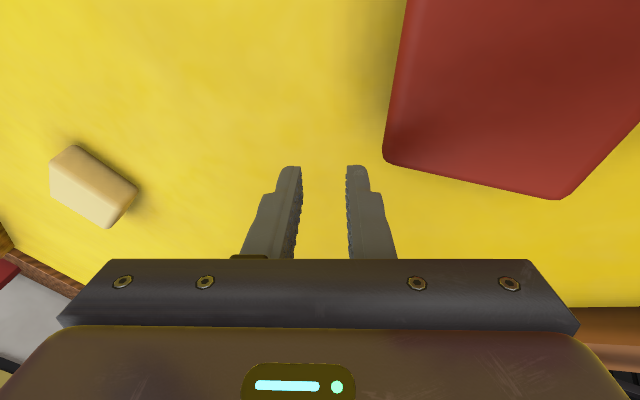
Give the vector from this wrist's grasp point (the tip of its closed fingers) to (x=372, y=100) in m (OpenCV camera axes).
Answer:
(0.029, -0.049, 0.014)

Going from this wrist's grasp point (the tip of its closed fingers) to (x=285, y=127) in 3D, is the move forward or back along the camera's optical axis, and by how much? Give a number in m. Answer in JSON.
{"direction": "forward", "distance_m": 0.056}

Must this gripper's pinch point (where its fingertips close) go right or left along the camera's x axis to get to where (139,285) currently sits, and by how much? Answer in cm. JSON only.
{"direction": "left", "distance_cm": 4.6}

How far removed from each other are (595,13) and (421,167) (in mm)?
80

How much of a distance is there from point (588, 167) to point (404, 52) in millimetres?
89

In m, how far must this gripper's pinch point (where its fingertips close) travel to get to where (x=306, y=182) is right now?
0.096

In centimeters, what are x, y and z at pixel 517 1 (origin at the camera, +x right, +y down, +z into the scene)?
(6.0, -6.0, 9.1)

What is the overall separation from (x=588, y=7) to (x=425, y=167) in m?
0.079

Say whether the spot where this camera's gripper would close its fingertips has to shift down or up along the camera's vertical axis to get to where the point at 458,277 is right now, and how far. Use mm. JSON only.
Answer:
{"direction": "down", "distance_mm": 28}

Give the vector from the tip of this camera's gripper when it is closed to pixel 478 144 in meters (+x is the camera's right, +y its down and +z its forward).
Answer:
(0.067, -0.014, -0.033)

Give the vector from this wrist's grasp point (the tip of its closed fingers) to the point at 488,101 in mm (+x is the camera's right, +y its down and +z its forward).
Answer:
(63, -28, -48)

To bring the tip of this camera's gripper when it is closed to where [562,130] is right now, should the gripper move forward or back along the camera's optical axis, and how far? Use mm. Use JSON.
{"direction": "back", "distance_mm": 49}

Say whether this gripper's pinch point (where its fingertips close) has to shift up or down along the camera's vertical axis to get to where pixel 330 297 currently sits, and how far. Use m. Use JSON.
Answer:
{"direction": "down", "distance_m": 0.032}

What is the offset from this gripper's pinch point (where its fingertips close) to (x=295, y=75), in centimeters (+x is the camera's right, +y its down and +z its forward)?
(-1.7, -6.7, 2.0)

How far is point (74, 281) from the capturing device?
1.492 metres

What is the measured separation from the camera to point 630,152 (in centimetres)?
14.9

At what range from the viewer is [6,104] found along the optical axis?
1.144 ft

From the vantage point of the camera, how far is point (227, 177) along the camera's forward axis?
0.297 meters

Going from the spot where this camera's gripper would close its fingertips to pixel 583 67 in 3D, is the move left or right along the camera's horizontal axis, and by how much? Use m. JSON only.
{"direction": "right", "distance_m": 0.084}

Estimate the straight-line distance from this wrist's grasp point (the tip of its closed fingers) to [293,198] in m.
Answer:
0.037
